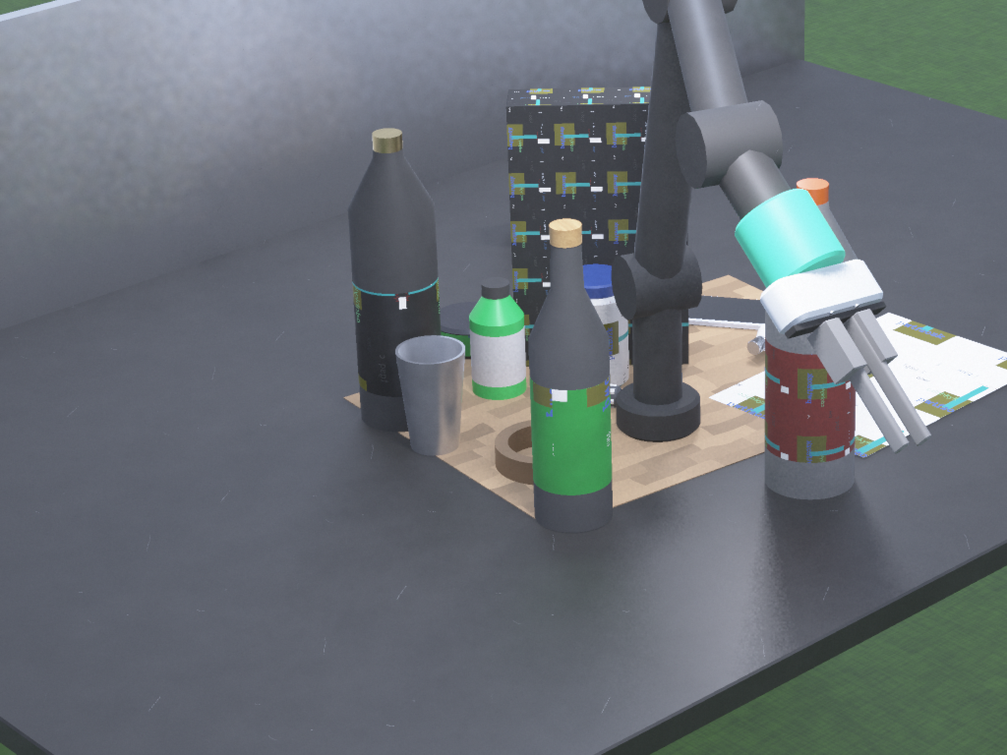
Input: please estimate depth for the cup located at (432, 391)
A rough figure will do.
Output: 9 ft.
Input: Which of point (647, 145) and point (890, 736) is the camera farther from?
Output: Point (890, 736) is the more distant one.
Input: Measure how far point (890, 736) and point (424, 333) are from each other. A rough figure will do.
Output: That's roughly 5 ft.
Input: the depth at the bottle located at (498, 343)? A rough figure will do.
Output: It's roughly 9 ft from the lens.
